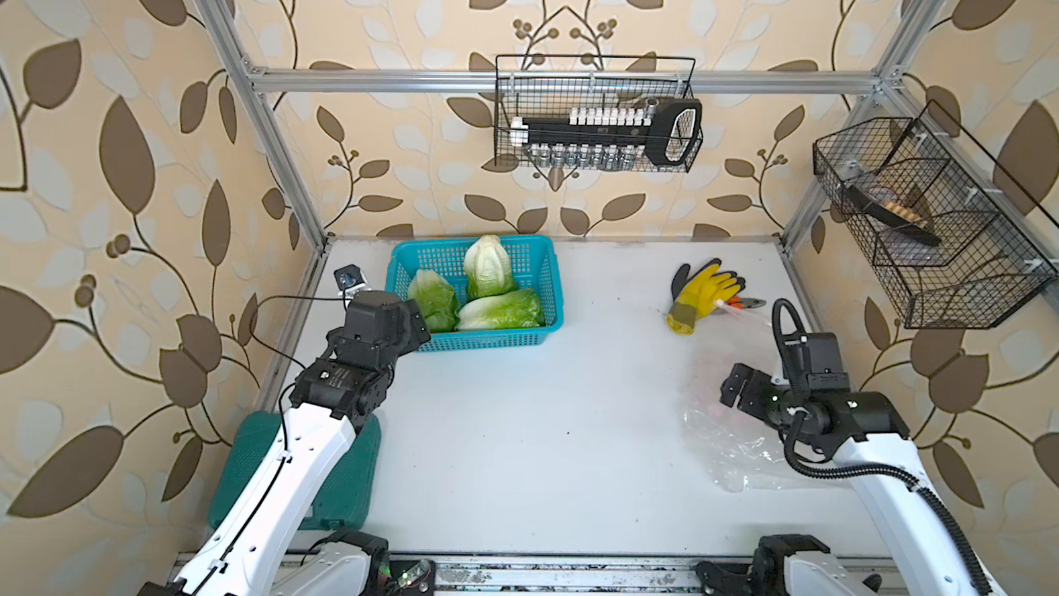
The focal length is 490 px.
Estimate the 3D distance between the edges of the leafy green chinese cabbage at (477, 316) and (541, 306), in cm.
12.9
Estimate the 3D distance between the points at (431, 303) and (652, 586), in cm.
61.3
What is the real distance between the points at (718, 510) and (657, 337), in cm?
35.4
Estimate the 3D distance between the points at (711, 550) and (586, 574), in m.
0.20
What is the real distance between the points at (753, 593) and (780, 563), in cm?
12.3
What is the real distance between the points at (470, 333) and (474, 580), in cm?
44.4
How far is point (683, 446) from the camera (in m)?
0.88
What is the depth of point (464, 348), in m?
1.11
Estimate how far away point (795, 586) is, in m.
0.62
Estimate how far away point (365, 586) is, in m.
0.64
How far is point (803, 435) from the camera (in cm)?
70.5
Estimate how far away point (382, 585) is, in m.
0.68
